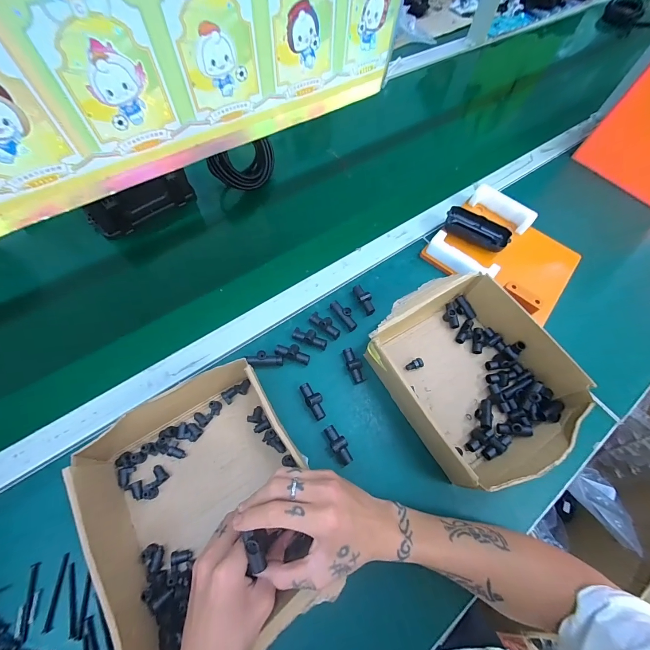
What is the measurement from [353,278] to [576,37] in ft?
5.785

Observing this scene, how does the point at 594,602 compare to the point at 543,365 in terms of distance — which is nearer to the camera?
the point at 594,602

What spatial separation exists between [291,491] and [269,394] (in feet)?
0.531

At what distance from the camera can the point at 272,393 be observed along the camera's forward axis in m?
0.407

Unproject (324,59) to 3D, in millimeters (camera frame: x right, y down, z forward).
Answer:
(-1, -210, 240)

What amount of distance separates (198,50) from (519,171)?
0.695m

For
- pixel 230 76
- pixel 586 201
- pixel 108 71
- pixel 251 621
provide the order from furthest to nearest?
pixel 586 201 > pixel 251 621 > pixel 230 76 > pixel 108 71

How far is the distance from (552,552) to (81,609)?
1.602ft

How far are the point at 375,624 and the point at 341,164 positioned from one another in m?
0.725

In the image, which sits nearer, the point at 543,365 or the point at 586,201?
the point at 543,365

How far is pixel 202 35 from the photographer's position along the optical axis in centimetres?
18.5

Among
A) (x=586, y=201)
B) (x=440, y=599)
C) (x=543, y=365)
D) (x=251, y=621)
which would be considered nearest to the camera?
(x=251, y=621)

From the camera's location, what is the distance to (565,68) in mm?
1205

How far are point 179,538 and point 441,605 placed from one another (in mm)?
303

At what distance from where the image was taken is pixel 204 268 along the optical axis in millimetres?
646

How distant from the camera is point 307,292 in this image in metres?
0.488

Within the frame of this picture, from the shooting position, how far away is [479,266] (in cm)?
48.2

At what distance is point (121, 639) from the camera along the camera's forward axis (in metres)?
0.250

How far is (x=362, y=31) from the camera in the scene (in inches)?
9.56

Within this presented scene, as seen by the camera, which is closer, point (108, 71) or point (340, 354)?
point (108, 71)

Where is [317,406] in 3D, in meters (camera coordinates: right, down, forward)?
(-0.010, 0.106, 0.395)

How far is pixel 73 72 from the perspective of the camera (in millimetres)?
164

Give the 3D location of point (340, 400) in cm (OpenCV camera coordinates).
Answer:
(2.2, 10.3, 41.6)
